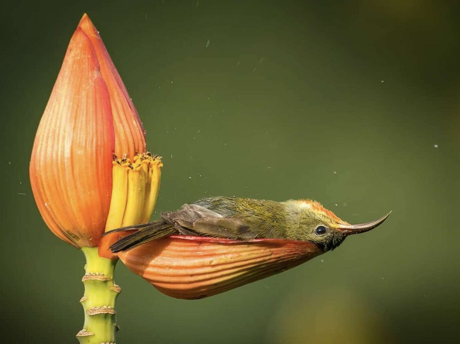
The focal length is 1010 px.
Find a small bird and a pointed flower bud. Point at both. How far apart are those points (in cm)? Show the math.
Small bird: pixel (248, 222), depth: about 38.1 cm
Pointed flower bud: pixel (92, 148), depth: about 35.2 cm
Difference across the image: about 6.1 cm
Depth difference = 38.1 - 35.2 = 2.9 cm
Distance = sqrt(difference across the image^2 + depth difference^2) = sqrt(6.1^2 + 2.9^2) = 6.8 cm
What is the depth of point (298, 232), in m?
0.382
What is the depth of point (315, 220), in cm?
37.9
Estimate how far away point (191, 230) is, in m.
0.371
